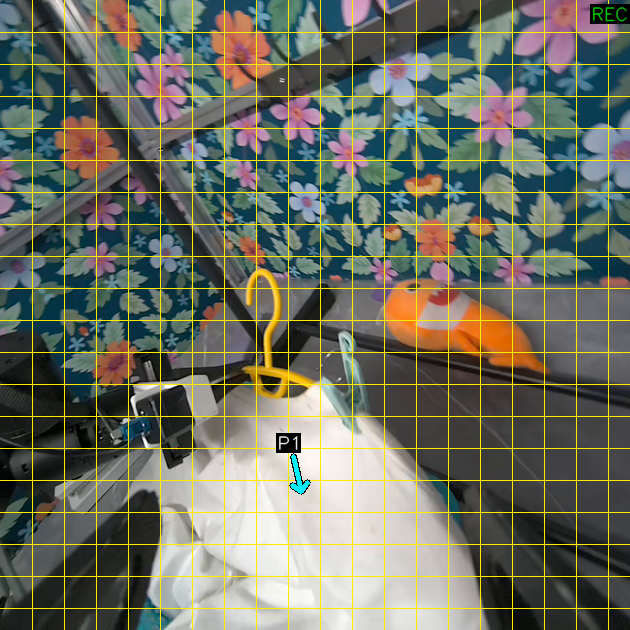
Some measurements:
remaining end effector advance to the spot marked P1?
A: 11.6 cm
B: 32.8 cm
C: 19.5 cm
A
